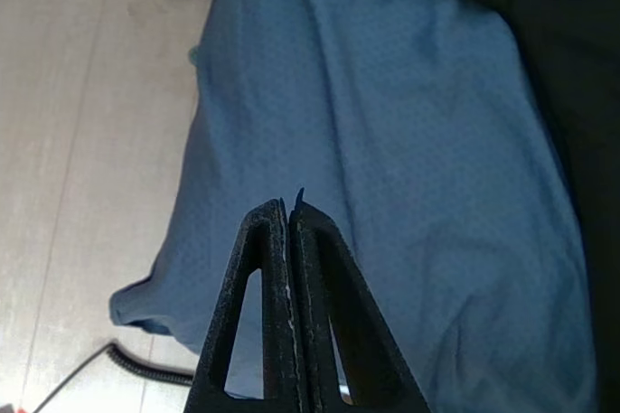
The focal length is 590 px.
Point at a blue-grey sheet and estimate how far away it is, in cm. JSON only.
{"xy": [368, 105], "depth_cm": 45.4}
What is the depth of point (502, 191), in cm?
44.8
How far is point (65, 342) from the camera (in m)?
1.06
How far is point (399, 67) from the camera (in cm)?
45.7
